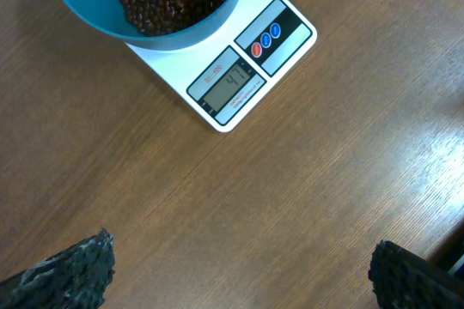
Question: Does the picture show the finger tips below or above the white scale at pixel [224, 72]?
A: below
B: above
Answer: A

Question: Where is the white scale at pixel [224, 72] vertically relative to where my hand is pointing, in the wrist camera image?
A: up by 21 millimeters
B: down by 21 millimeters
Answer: A

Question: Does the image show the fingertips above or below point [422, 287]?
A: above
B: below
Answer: A

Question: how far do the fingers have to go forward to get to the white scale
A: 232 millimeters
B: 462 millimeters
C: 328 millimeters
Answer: A

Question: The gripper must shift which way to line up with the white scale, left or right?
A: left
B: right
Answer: A

